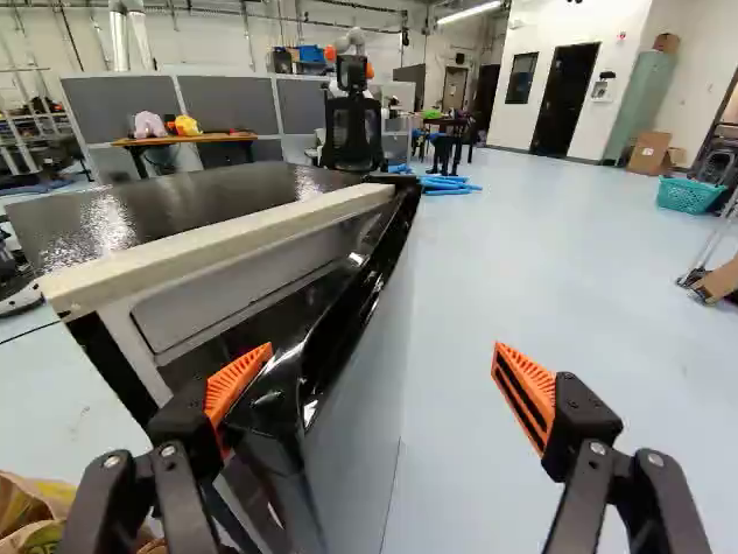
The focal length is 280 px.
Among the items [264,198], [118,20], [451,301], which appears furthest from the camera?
[118,20]

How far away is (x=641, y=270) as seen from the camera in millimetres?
1840

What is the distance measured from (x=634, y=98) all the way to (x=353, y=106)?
6116 mm

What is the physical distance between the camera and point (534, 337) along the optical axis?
1252mm

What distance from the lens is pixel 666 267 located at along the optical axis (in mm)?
1865

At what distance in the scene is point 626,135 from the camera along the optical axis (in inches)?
200.36

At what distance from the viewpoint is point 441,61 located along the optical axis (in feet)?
25.75

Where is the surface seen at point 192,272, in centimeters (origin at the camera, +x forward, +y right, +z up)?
(26.0, -16.0, 0.4)

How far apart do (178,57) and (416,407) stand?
805.8cm

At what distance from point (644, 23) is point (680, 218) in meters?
4.03

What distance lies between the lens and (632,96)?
4.77m

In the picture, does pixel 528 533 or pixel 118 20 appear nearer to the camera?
pixel 528 533

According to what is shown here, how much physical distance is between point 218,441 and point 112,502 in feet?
0.13

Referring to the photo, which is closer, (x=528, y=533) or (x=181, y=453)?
(x=181, y=453)

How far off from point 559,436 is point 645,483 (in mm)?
29

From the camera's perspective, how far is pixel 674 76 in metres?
4.67

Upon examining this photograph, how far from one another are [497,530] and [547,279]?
4.884ft

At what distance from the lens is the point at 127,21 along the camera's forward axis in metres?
2.30

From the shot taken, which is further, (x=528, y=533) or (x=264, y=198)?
(x=528, y=533)

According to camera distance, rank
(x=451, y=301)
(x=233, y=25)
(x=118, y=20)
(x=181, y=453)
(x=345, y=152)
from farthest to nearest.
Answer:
(x=233, y=25), (x=118, y=20), (x=345, y=152), (x=451, y=301), (x=181, y=453)

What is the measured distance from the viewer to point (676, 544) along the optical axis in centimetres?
6.6

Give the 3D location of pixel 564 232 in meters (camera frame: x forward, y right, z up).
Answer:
(2.408, 1.739, 0.395)

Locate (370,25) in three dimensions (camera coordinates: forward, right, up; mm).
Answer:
(7311, 36, 6446)
